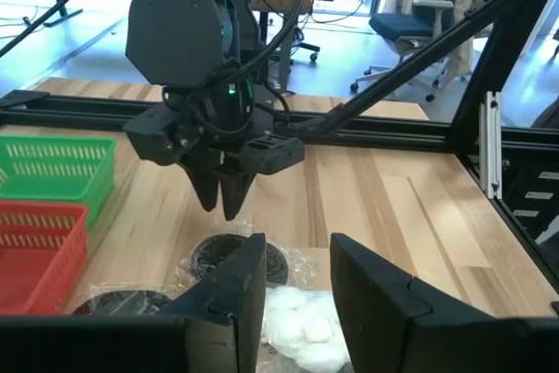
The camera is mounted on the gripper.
how much left or right till im lined up with the green basket located at (x=50, y=169)
Roughly is fine. Tell me briefly.

Close to 29 centimeters left.

Is the gripper going to be short of the green basket located at (x=50, y=169) even after moving 40 centimeters in the direction it points?

no

